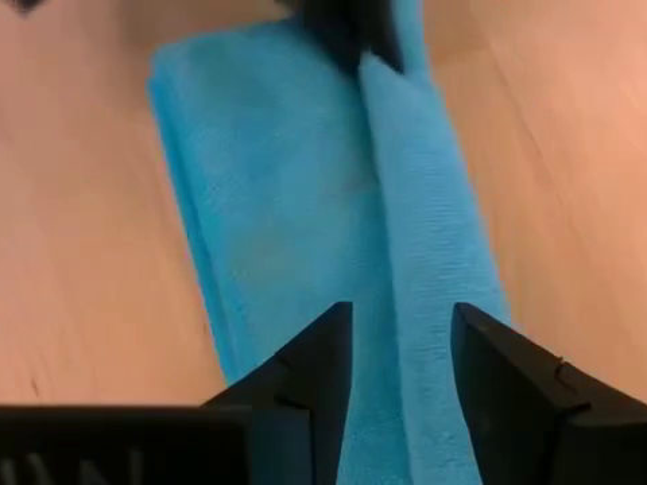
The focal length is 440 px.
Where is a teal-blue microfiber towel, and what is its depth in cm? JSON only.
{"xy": [322, 183], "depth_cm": 16.8}
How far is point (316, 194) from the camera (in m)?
0.167
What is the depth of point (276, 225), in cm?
16.5
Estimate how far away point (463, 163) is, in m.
0.172
